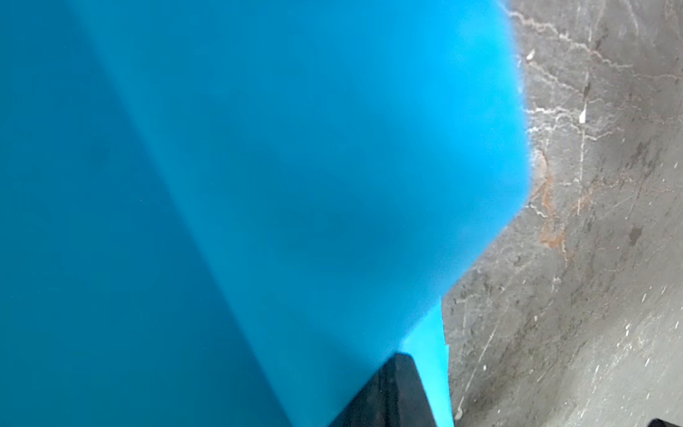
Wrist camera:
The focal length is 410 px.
Prompt: what is distance of the spot at pixel (471, 293) to the camera
Give it in cm.
Response: 11.5 cm.

Prompt: How far away does the spot at pixel (364, 370) sit from the point where this was shot (cm)?
Response: 9.4 cm.

Prompt: Depth to the spot at pixel (490, 0), please. Give it in cm.
Response: 7.7 cm.

Prompt: closer one? the spot at pixel (425, 424) / the spot at pixel (435, 339)
Response: The spot at pixel (425, 424).

